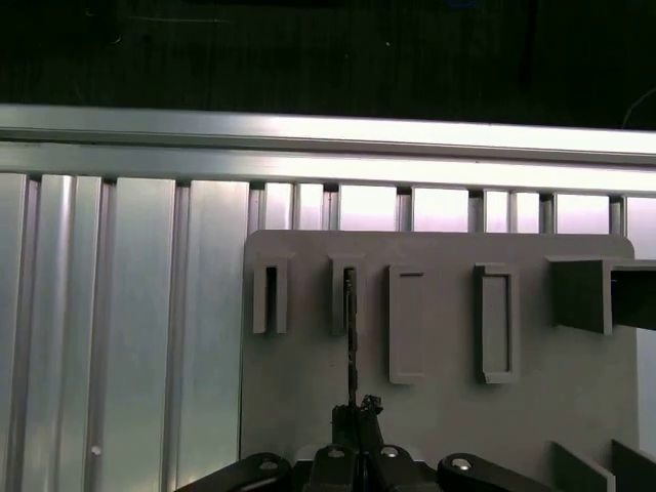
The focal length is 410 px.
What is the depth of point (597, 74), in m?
1.08
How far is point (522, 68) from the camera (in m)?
1.07
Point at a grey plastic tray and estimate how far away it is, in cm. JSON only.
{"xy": [465, 356], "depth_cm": 21.0}
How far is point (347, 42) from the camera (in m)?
1.05
